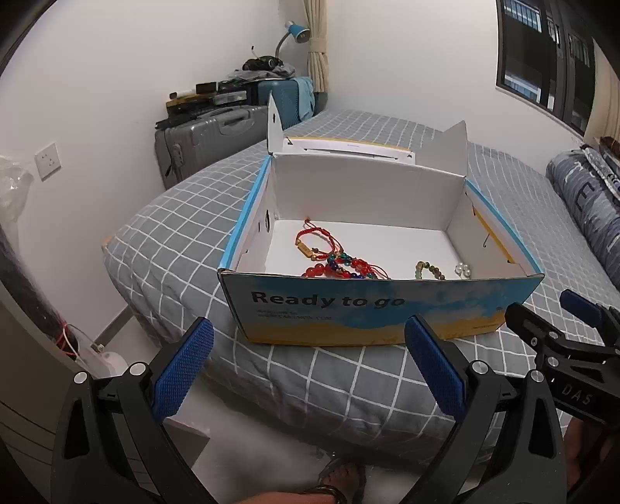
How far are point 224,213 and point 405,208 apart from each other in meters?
0.325

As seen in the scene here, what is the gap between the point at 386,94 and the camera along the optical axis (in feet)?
3.488

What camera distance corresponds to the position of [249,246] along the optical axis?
23.7cm

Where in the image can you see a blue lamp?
(296, 33)

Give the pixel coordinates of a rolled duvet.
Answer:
(589, 216)

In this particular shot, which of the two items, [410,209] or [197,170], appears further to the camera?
[197,170]

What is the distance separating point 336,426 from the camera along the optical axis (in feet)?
0.797

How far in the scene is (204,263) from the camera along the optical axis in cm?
32.7

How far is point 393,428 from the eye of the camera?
207mm

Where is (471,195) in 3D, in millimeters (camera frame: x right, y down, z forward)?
(270, -97, 319)

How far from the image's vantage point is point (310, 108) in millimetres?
1132

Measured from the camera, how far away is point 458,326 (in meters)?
0.225

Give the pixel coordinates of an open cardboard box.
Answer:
(348,306)

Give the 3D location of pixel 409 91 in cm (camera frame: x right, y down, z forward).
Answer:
(55.3, -88.9, 99.0)

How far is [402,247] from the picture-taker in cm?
36.9

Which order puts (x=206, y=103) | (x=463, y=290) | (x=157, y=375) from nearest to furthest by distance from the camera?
(x=157, y=375) < (x=463, y=290) < (x=206, y=103)

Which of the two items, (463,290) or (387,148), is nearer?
(463,290)

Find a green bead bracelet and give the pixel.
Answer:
(428, 270)

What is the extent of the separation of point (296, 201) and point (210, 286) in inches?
7.48

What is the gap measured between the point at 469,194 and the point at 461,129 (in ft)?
0.451

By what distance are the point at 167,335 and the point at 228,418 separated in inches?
21.15
